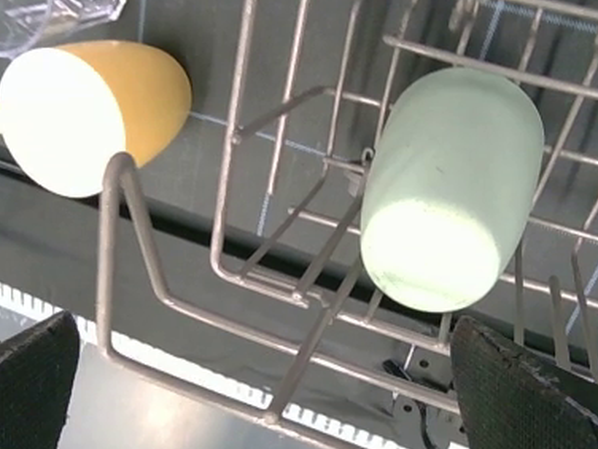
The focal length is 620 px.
Tell me the width of the yellow mug in the real world.
a) 1 in b) 3 in c) 4 in d) 2 in
Answer: c)
would the light blue cup be more than 4 in across
a) Yes b) No
Answer: b)
How do the yellow mug and the light blue cup compare, which is closer to the camera?
a) the yellow mug b) the light blue cup
Answer: b)
